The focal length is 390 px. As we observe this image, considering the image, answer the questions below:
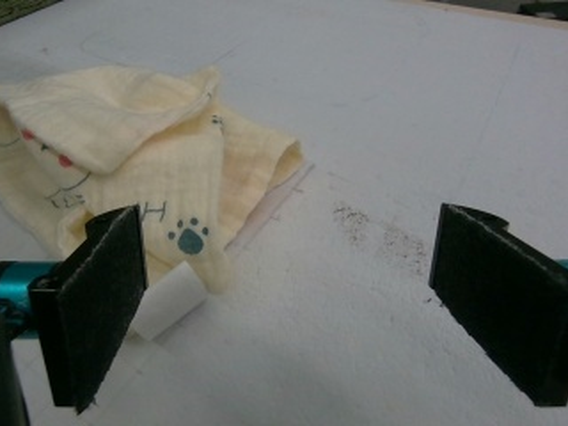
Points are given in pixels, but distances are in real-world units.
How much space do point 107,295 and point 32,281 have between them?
1.6 cm

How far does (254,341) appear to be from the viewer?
0.155 metres

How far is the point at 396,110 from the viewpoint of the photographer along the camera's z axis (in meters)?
0.265

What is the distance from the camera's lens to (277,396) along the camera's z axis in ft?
0.462

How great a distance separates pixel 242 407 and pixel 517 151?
20.8 cm

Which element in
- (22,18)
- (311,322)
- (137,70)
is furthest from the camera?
(22,18)

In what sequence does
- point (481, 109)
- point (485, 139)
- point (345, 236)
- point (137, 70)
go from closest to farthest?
point (345, 236), point (137, 70), point (485, 139), point (481, 109)

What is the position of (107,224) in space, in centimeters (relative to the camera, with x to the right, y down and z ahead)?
(-3.9, 0.3, 8.1)

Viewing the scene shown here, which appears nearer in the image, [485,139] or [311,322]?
[311,322]

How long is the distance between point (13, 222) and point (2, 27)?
31.2 centimetres

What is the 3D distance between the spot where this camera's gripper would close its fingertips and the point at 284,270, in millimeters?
68

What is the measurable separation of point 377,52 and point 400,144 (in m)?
0.122

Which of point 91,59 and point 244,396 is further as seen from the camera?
point 91,59

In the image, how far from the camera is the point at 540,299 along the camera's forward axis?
0.231 ft

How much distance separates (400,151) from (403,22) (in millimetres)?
191

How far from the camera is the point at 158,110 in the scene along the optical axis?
7.81 inches

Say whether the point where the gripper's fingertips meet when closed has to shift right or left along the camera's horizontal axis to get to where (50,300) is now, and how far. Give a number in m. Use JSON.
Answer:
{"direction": "left", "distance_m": 0.036}

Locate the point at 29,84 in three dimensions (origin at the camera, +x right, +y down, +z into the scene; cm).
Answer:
(-13.9, -7.0, 19.7)

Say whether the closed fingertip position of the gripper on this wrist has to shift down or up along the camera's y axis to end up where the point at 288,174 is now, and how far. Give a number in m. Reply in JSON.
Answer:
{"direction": "up", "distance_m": 0.028}

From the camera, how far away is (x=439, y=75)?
0.297 metres

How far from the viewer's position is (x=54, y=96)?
0.191 m

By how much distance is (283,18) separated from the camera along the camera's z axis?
1.228ft

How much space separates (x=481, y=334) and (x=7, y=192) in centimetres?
23.7

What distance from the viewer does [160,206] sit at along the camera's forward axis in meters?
0.163

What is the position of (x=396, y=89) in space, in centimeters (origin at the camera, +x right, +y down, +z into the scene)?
(8.0, -8.8, 28.4)

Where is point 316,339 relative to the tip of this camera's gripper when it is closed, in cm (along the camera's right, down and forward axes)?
(1.5, 4.4, 4.3)

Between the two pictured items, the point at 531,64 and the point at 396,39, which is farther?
the point at 396,39
